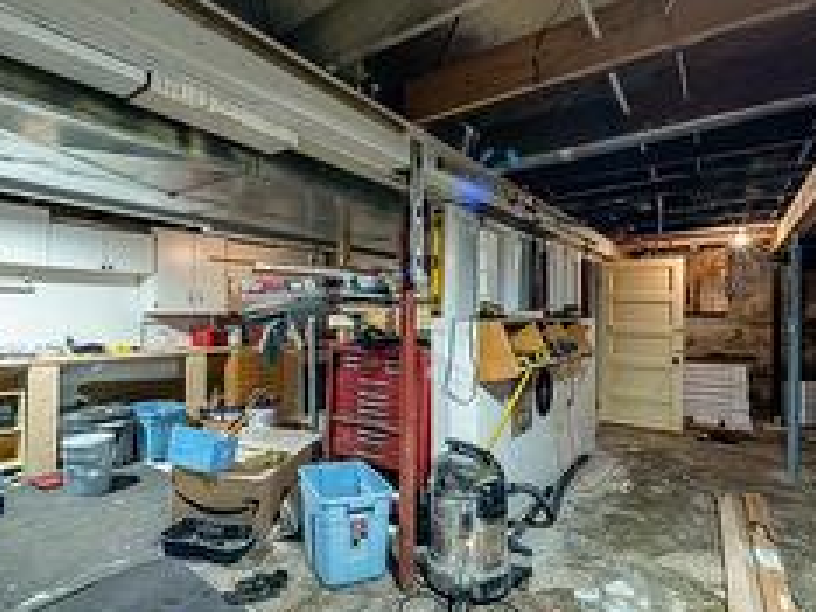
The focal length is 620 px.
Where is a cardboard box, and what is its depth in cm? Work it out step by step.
Pixel: (246, 480)
Edges: (173, 519), (316, 438)
Size in pixels = √((316 − 173)² + (519 − 438)²) = 164 px
Real size ≈ 66.9 cm
Distance = focal length × real size / size in pixels = 620 × 66.9 / 164 = 252.9 cm
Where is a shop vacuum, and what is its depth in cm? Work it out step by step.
Pixel: (481, 526)
Edges: (457, 606), (499, 463)
Size in pixels = √((499 − 457)² + (606 − 463)²) = 149 px
Real size ≈ 49.5 cm
Distance = focal length × real size / size in pixels = 620 × 49.5 / 149 = 206.0 cm
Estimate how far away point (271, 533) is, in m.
2.535
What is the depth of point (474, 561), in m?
2.038
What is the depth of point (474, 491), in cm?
201.8
